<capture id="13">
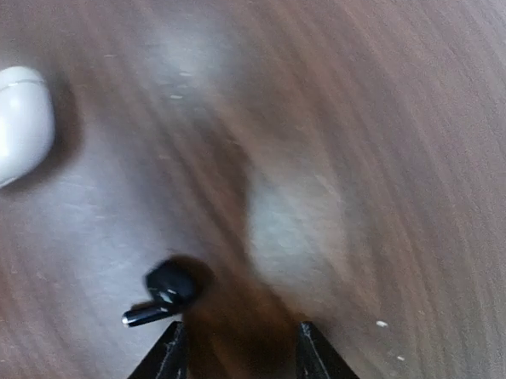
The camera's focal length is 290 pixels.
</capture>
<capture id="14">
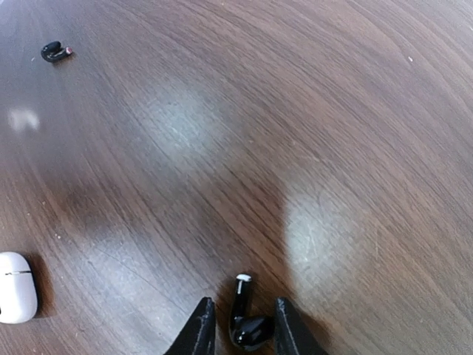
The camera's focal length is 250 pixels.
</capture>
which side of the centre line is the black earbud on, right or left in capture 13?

left

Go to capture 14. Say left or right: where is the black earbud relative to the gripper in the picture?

left

